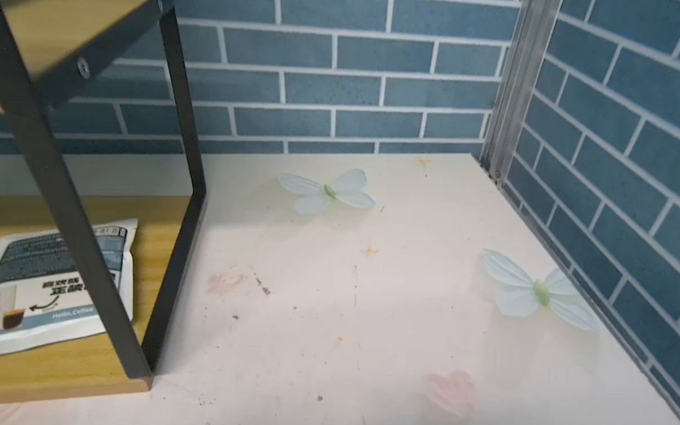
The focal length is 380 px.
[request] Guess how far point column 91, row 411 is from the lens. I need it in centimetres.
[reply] about 23.7 centimetres
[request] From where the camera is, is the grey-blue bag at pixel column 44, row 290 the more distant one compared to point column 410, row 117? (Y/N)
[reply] N
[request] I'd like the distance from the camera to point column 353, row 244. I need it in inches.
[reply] about 14.6 inches
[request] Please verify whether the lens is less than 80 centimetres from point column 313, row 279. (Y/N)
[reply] Y
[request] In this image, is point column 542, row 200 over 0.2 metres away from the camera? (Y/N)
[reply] Y
